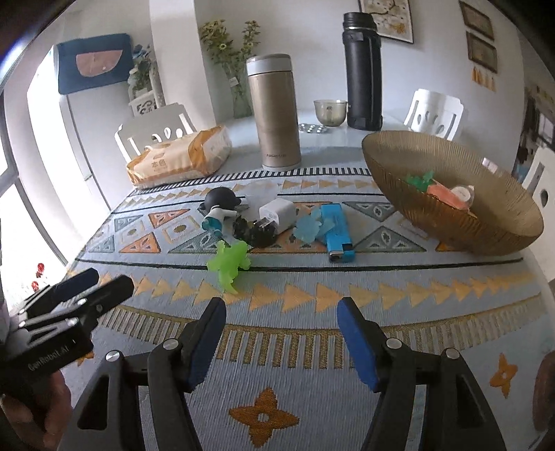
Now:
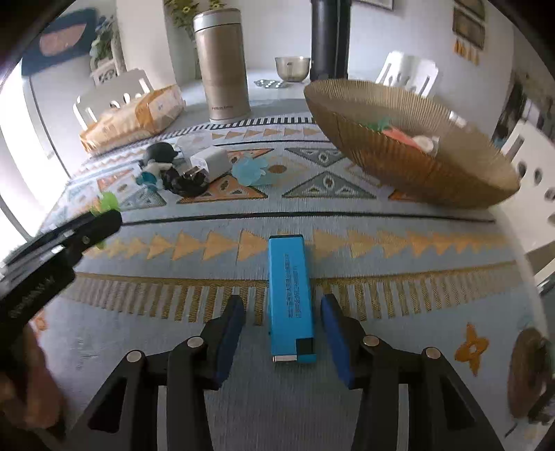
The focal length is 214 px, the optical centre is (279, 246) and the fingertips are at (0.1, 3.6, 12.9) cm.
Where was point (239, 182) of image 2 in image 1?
[305, 235]
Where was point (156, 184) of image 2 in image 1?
[221, 230]
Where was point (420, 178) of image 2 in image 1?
[465, 235]
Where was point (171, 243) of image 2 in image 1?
[247, 292]
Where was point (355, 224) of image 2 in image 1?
[411, 276]
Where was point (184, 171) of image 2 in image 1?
[252, 221]
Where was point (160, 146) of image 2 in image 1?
[223, 192]
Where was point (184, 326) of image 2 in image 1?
[268, 371]
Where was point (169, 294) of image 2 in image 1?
[250, 340]
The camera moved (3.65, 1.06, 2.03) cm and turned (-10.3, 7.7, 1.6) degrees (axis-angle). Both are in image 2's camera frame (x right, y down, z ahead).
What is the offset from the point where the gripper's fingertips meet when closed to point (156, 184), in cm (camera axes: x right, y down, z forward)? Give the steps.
In image 1: (221, 230)
Lens distortion: too large to triangulate
Estimated depth ≈ 19.7 cm
Right of the camera ≈ -13.4 cm
Down from the camera ≈ -6.7 cm
Offset = (right, down, depth) − fingertips = (-13.4, -6.7, 19.7) − (0.1, 3.6, 12.9) = (-13.5, -10.3, 6.8) cm
Between the fingers? no
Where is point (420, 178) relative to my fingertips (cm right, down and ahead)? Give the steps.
In image 1: (465, 235)
Lens distortion: too large to triangulate
Estimated depth ≈ 12.1 cm
Right of the camera ≈ 9.9 cm
Down from the camera ≈ -4.7 cm
Offset = (right, down, depth) − fingertips = (9.9, -4.7, 12.1) − (0.1, 3.6, 12.9) = (9.8, -8.3, -0.8) cm
Between the fingers? no
